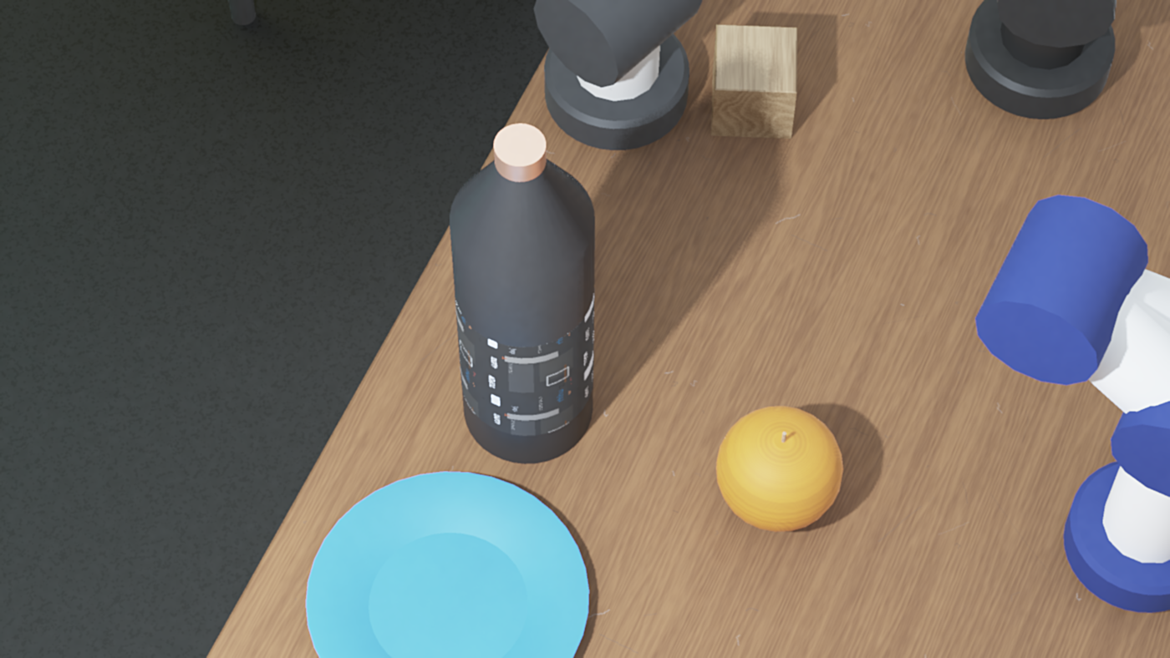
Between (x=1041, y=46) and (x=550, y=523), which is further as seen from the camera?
(x=1041, y=46)

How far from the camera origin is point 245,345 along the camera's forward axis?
2778 millimetres

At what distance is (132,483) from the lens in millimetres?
2692

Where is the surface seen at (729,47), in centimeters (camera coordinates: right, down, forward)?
(10.3, -20.1, 186.3)

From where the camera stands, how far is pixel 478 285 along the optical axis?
1.577 m

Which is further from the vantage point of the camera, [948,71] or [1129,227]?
[948,71]

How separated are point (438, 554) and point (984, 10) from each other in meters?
0.576

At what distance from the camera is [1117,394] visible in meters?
1.538

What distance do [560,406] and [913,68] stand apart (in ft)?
1.377

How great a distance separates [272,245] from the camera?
9.324 ft

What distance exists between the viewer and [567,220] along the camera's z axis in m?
1.551

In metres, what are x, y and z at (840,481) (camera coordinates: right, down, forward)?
(0.166, 0.099, 1.700)

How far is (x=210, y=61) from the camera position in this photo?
2.969m

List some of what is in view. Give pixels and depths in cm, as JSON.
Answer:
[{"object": "plate", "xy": [448, 575], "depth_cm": 170.9}]

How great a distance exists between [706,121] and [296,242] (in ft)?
3.370

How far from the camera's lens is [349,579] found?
1701 mm

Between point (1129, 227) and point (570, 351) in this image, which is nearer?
point (1129, 227)

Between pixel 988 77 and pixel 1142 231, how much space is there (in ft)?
0.515
